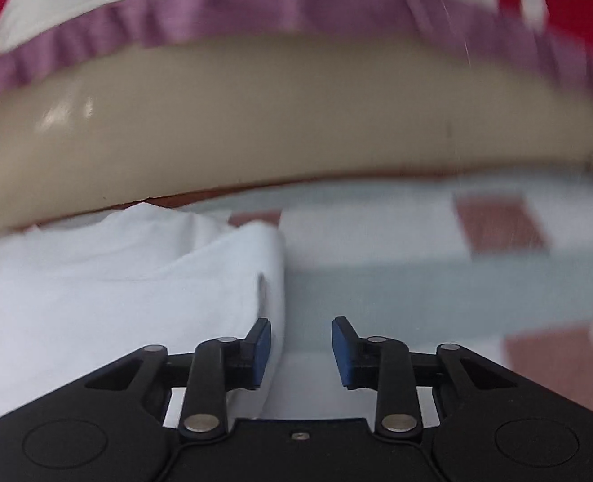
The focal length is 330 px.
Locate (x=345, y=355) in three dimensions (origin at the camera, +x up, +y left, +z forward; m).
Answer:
(-0.035, -0.015, 0.097)

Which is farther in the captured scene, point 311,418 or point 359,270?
point 359,270

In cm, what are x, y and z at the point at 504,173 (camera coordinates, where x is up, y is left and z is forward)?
(6.0, -18.0, 24.7)

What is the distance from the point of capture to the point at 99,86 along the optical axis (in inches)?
9.23

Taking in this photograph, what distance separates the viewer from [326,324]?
0.171m

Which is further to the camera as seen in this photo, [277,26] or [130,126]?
[130,126]

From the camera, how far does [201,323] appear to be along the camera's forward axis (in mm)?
148

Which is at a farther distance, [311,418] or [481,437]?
[311,418]

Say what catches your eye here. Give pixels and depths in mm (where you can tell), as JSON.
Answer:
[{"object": "quilt", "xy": [260, 6], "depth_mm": 166}, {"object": "garment", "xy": [103, 289]}]

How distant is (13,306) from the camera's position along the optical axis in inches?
7.96

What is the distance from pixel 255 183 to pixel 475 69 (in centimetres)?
20.8

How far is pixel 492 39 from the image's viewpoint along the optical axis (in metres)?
0.175

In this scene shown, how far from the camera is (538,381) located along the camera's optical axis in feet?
0.393

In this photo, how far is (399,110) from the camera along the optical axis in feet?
0.780

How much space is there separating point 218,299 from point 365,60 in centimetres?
19.0

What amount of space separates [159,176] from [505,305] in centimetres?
30.0

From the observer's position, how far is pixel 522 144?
0.784 feet

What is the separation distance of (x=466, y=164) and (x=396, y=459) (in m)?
0.273
